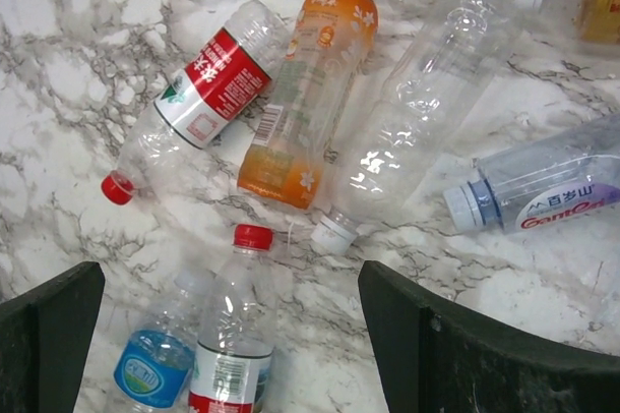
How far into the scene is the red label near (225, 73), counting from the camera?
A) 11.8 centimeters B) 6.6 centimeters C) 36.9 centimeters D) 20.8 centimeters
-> C) 36.9 centimeters
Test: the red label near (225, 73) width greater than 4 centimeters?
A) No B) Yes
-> B) Yes
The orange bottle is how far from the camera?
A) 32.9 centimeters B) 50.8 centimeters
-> A) 32.9 centimeters
